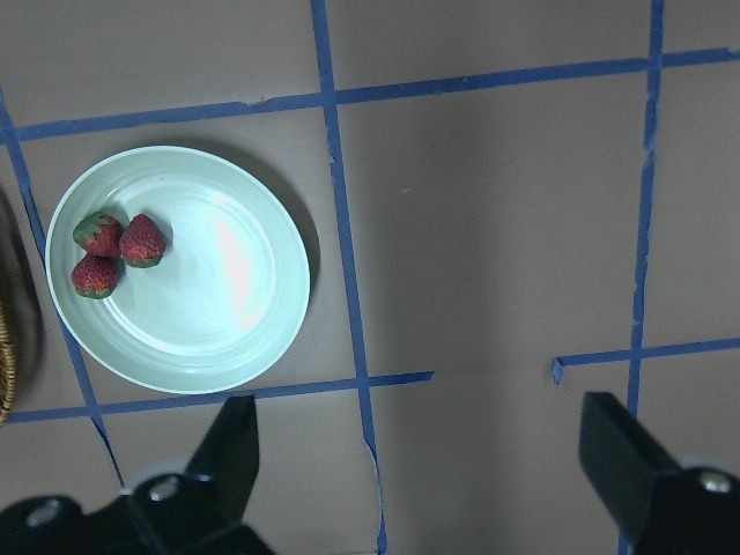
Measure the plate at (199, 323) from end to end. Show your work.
Real span ~ 19.7 cm
Edge pixels: (56, 209), (298, 330)
Apparent span = sqrt((298 - 56)**2 + (330 - 209)**2) = 271 px
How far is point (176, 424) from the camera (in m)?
0.48
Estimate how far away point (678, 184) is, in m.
0.42
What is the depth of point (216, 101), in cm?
39.3
